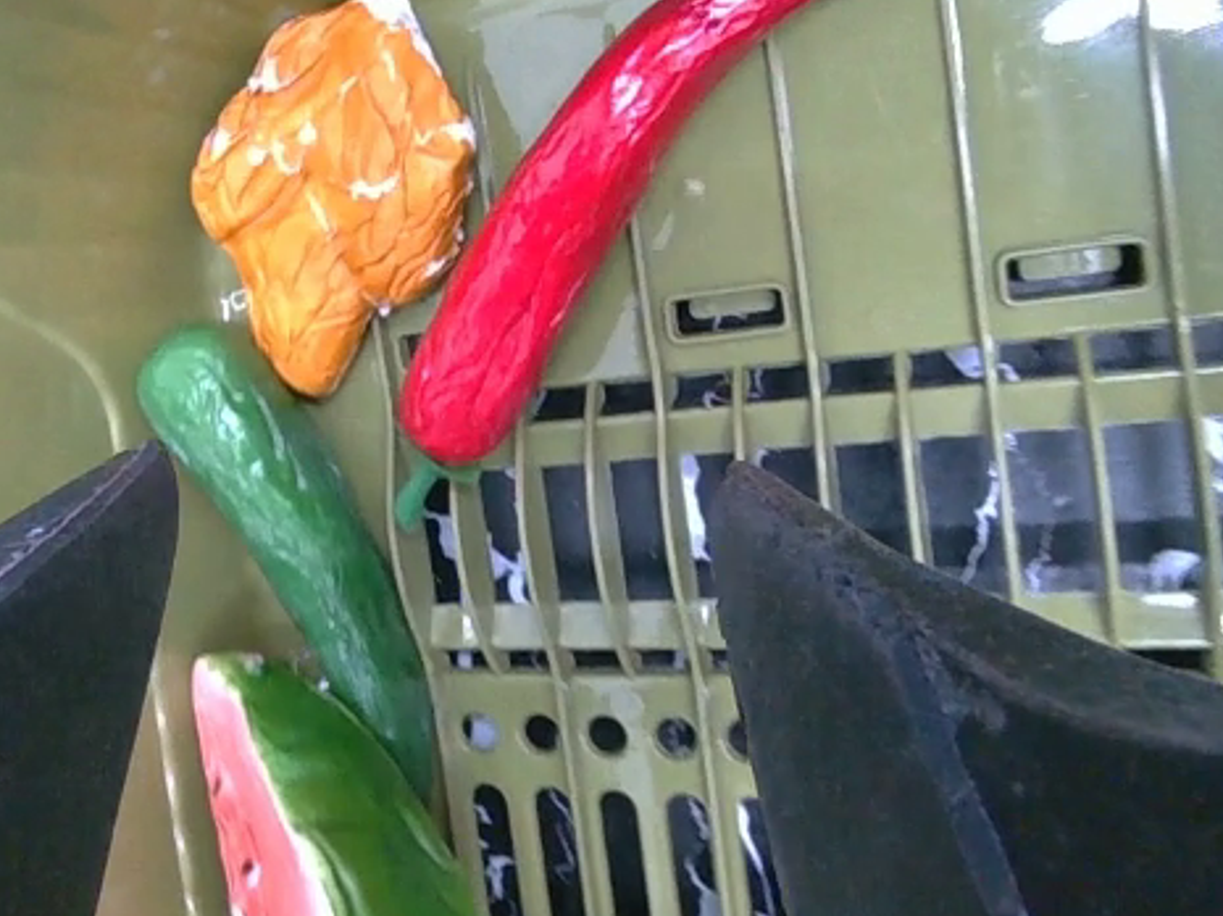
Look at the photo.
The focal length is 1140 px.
Does the green cucumber at pixel <245, 440> measure wider than 4.2cm across? (Y/N) -> N
Tell me the distance from the viewpoint to the watermelon slice at pixel <345, 885>. -> 21.4cm
how long is the green cucumber at pixel <245, 440> -> 10.7cm
Let me know the depth of the red chili at pixel <577, 182>. -> 21.0cm
depth of the green cucumber at pixel <245, 440> -> 24.5cm
Straight-line distance, the red chili at pixel <577, 182> to the watermelon slice at pixel <345, 885>? -> 13.9cm
